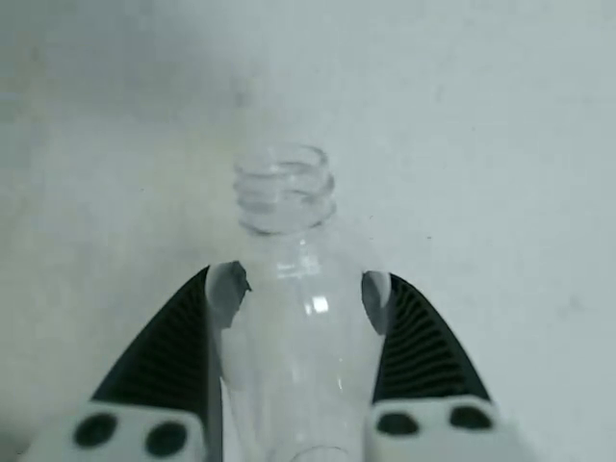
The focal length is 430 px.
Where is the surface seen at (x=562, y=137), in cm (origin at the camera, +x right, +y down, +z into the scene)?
(10.2, -3.9, 18.1)

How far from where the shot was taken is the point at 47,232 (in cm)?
19.6

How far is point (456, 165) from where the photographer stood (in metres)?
0.185

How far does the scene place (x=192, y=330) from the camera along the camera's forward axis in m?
0.096

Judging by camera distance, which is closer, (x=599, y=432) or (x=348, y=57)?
(x=348, y=57)

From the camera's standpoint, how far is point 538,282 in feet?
0.676

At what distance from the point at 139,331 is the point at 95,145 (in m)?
0.092

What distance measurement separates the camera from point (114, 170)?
0.186m

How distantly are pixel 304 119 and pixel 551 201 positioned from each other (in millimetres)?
113

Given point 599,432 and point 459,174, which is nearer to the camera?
point 459,174

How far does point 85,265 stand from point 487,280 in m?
0.188

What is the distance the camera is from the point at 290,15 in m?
0.165

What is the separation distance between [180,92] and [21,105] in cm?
6.5

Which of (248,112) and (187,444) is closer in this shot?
(187,444)

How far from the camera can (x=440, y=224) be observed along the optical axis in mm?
195

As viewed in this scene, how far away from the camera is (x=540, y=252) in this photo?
0.200 metres

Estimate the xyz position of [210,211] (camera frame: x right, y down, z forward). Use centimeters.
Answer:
(-4.7, -0.9, 19.3)
